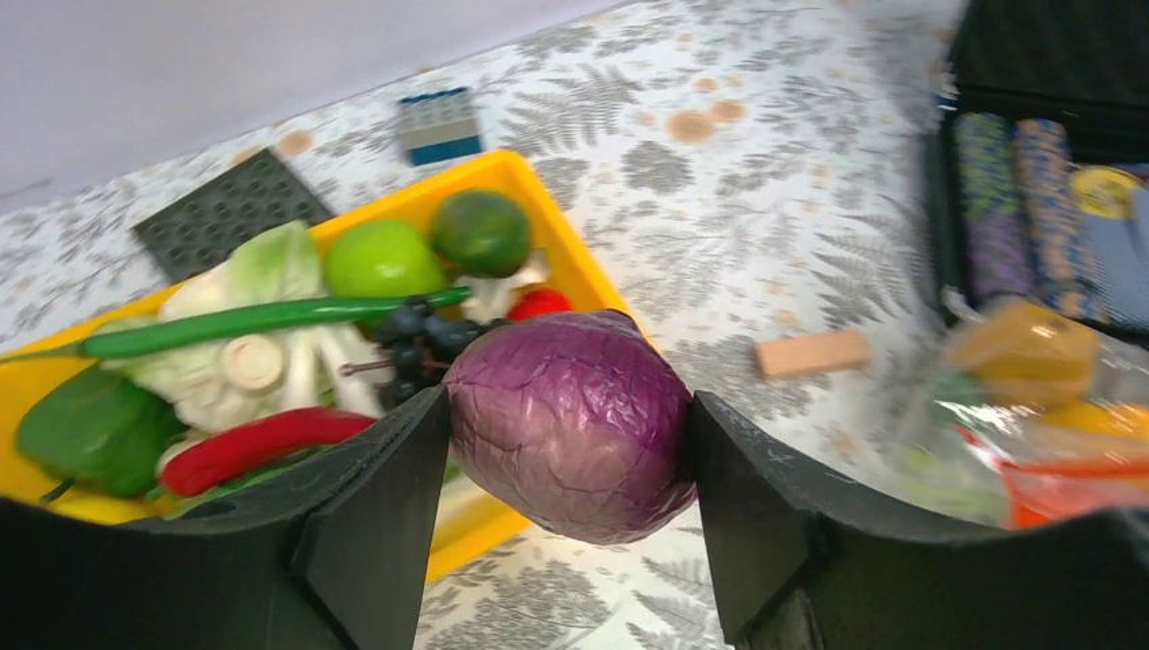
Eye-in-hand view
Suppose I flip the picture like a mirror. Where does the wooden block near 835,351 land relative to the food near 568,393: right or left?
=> Left
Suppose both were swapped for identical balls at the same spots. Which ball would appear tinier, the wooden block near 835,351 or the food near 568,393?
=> The wooden block
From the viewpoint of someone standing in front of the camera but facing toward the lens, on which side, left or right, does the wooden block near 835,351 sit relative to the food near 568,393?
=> Left
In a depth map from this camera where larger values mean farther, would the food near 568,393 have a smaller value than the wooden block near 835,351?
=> Yes
